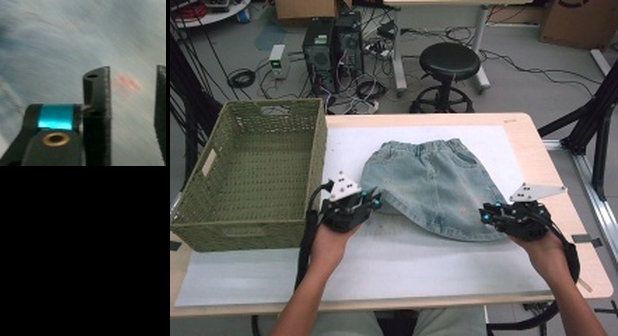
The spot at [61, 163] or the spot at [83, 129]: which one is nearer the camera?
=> spot at [61, 163]
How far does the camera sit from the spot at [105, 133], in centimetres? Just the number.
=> 8.5
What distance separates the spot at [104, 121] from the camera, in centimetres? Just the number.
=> 8.5
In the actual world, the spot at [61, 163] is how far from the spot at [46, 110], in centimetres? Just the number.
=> 2.7
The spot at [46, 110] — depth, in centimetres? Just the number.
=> 8.9
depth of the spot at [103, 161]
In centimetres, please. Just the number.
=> 8.7
